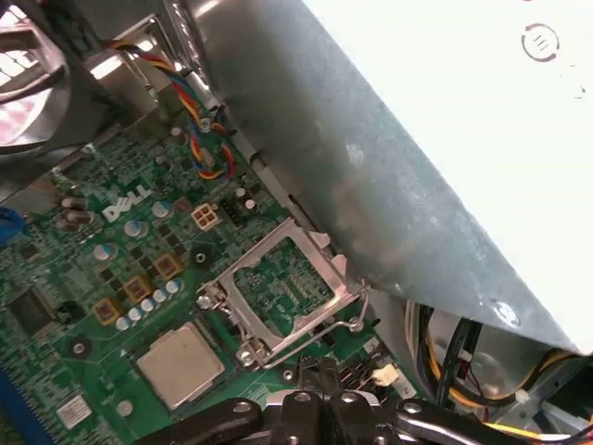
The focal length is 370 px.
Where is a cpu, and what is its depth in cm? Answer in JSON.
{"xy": [181, 364], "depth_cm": 18.0}
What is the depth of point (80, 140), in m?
0.139
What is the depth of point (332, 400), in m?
0.111
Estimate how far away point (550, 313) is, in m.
0.054
